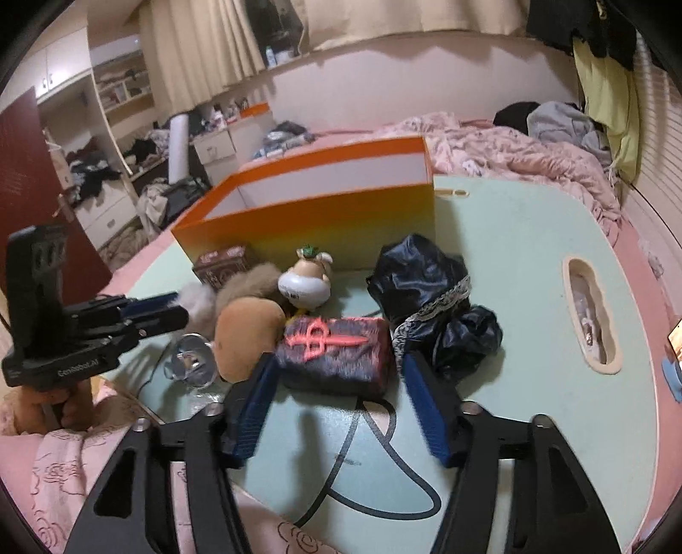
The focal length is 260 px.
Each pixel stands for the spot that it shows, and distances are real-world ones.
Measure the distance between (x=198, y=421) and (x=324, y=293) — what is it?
0.13 meters

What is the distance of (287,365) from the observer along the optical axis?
0.449ft

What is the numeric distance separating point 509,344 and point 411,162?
0.798ft

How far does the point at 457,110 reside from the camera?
101.0 cm

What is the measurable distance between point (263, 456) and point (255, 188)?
0.32 m

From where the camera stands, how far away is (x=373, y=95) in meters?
1.04

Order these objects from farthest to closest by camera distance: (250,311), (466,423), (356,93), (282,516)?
1. (356,93)
2. (250,311)
3. (282,516)
4. (466,423)

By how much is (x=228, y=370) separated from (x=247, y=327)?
0.03 meters

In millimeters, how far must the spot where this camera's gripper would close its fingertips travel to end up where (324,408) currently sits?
34

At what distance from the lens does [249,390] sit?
8.8cm

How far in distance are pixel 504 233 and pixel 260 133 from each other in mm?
1467

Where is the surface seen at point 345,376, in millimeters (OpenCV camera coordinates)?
(2, 41, 124)

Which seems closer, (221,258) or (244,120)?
(221,258)

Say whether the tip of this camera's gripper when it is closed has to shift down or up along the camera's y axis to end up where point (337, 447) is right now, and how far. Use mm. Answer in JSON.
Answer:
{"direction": "down", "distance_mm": 45}

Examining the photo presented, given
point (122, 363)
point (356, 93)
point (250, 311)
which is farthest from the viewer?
point (356, 93)

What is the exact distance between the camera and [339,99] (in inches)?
42.61

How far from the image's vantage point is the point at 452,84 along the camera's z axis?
0.92m

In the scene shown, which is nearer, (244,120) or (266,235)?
(266,235)

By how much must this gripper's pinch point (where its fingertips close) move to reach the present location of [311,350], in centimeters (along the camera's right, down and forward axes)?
(-1.6, -0.6, 0.6)

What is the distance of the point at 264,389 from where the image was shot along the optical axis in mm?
93

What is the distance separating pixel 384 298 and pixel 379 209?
0.247ft

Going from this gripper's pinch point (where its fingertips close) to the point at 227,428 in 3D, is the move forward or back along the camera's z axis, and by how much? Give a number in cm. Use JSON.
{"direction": "back", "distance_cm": 6.0}

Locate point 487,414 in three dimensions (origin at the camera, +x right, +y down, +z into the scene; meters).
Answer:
(0.047, 0.039, 0.068)

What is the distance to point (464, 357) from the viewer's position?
12.1 centimetres

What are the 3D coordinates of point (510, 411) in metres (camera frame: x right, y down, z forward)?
(0.093, 0.065, 0.111)

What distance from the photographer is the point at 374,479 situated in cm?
10.6

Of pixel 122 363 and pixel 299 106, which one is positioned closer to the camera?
pixel 122 363
